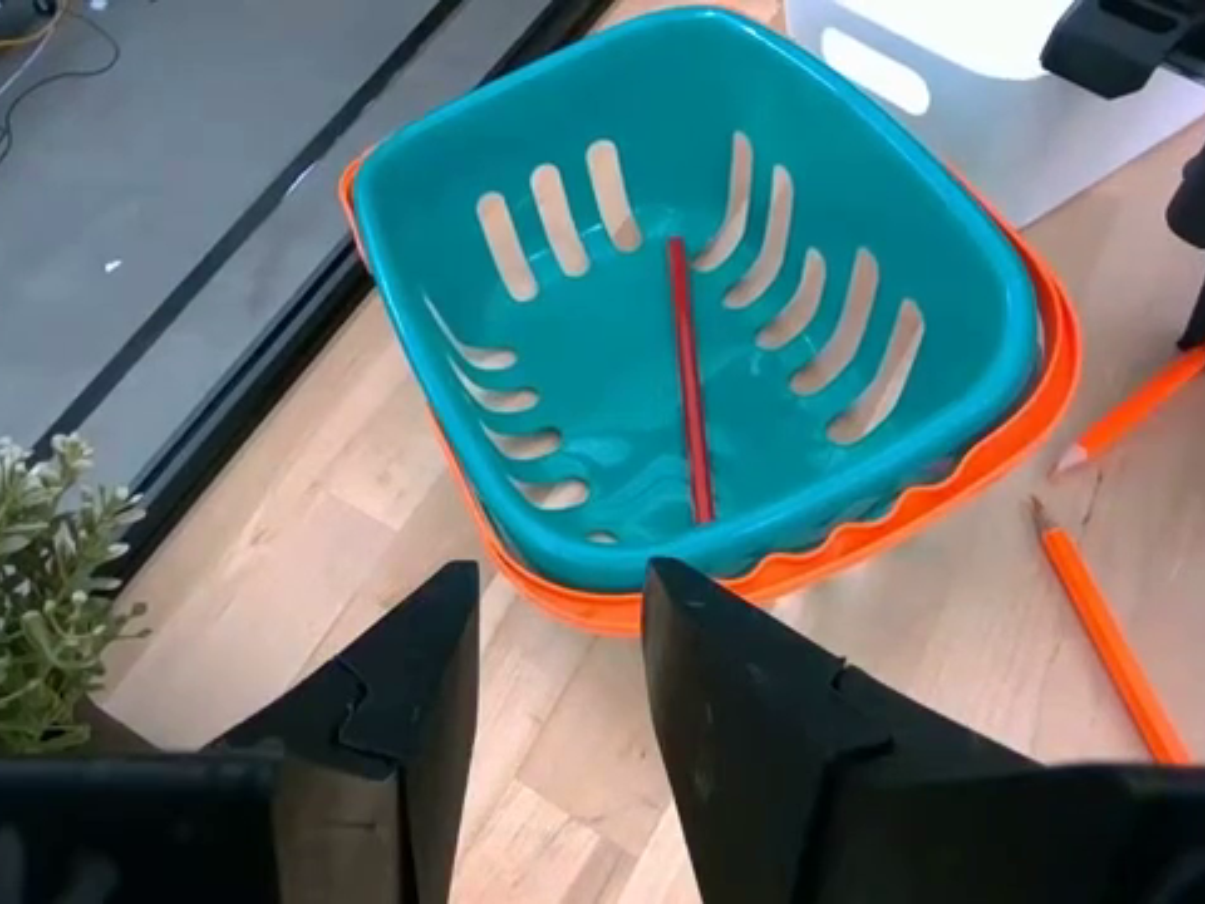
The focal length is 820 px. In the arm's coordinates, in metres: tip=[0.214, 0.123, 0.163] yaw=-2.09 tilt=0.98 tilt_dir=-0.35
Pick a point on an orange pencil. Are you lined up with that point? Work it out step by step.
Orange pencil: at (1133, 689)
Where the gripper would land, going straight down: (665, 841)
Offset right in the image ≈ 0.141 m
Offset up in the image ≈ 0.034 m
Image right, in the arm's axes = (cos(yaw), sin(yaw)) = (cos(-2.09), sin(-2.09)) = (-0.496, -0.868)
Image up, in the arm's axes = (-sin(yaw), cos(yaw)) = (0.868, -0.496)
Move = offset right × image right + offset up × image up = 0.141 × (-0.496, -0.868) + 0.034 × (0.868, -0.496) = (-0.040, -0.139) m
New position = tip + move = (0.214, 0.123) + (-0.040, -0.139) = (0.174, -0.016) m
Distance to move = √((-0.040)² + (-0.139)²) = 0.145 m
Lined up (within 0.02 m)? 0.145 ≥ 0.02, so no
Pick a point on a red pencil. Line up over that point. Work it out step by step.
Red pencil: at (676, 247)
Where the gripper would land, going straight down: (665, 841)
Offset right in the image ≈ 0.035 m
Offset up in the image ≈ 0.245 m
Image right, in the arm's axes = (cos(yaw), sin(yaw)) = (cos(-2.09), sin(-2.09)) = (-0.496, -0.868)
Image up, in the arm's axes = (-sin(yaw), cos(yaw)) = (0.868, -0.496)
Move = offset right × image right + offset up × image up = 0.035 × (-0.496, -0.868) + 0.245 × (0.868, -0.496) = (0.195, -0.152) m
New position = tip + move = (0.214, 0.123) + (0.195, -0.152) = (0.409, -0.029) m
Distance to move = √(0.195² + (-0.152)²) = 0.247 m
Lined up before moving (within 0.02 m)? 0.247 ≥ 0.02, so no
